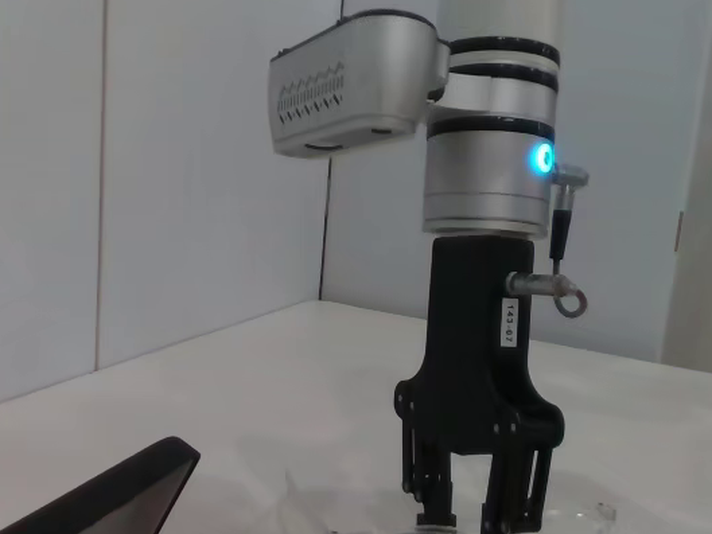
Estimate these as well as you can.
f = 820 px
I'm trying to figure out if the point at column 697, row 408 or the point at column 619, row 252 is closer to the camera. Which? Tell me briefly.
Going with the point at column 697, row 408.
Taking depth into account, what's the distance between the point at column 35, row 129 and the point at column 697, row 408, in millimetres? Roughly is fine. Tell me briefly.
Approximately 581mm.
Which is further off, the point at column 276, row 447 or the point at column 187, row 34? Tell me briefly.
The point at column 187, row 34 is further away.
